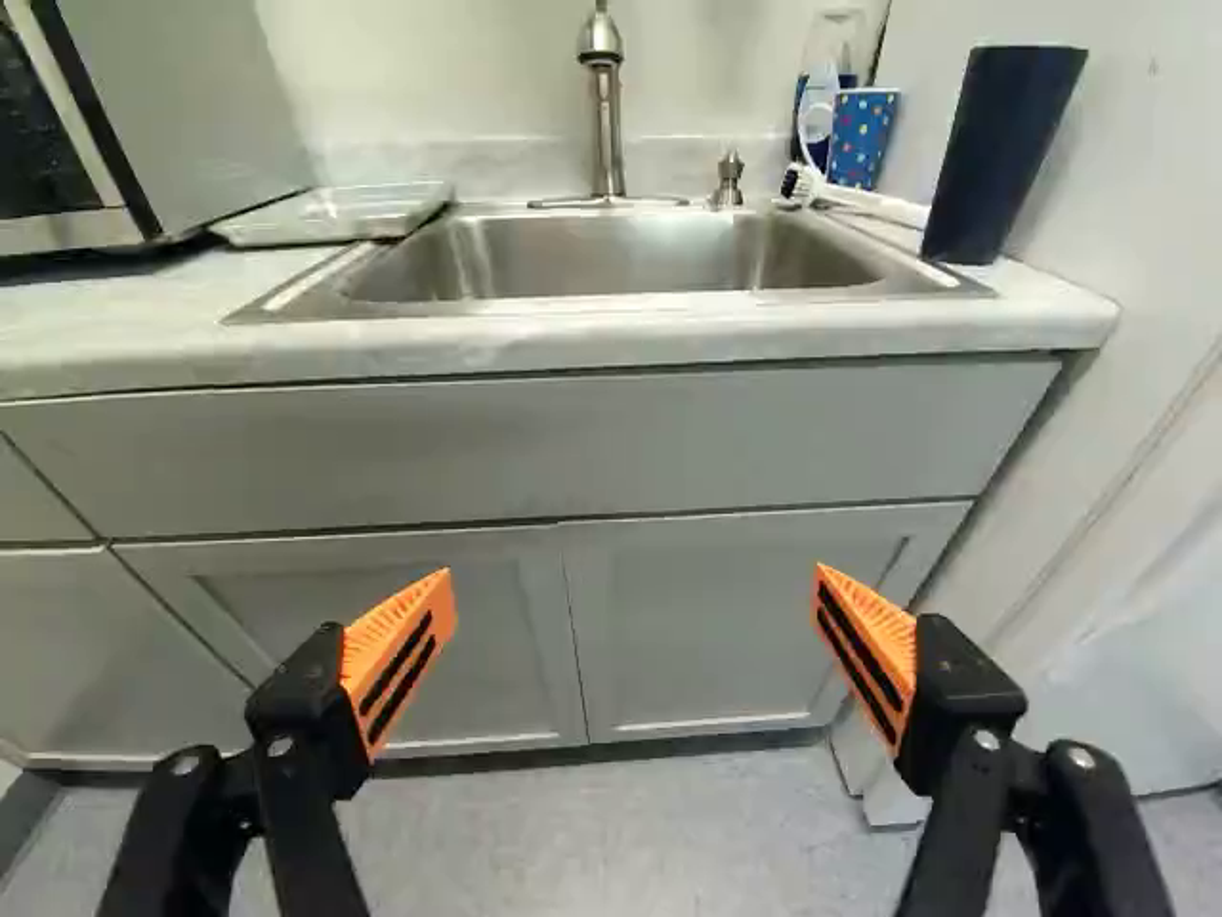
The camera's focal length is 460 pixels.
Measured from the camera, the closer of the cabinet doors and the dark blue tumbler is the dark blue tumbler.
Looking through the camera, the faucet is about 63.9 cm away.
